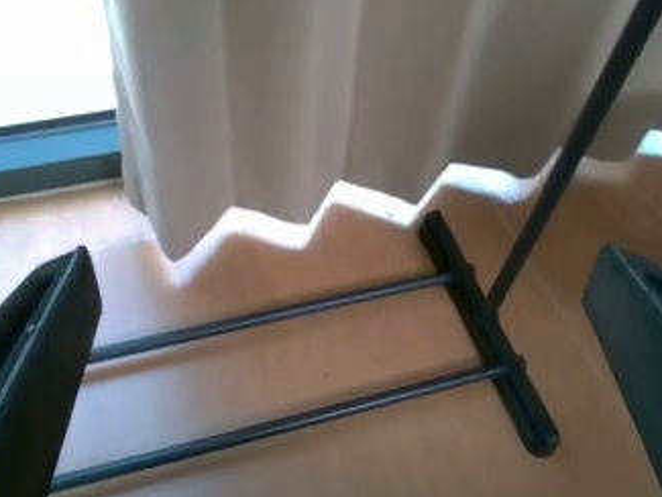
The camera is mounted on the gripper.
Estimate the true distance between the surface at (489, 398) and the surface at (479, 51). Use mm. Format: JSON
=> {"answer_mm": 480}
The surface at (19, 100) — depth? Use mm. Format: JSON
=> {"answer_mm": 1053}
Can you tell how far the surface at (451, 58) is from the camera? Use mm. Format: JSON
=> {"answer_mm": 909}
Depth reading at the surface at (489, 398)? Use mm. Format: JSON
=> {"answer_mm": 951}
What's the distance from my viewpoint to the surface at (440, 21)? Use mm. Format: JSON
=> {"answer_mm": 875}
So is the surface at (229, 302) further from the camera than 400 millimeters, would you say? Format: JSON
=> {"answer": true}
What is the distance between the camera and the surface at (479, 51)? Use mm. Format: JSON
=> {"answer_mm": 941}
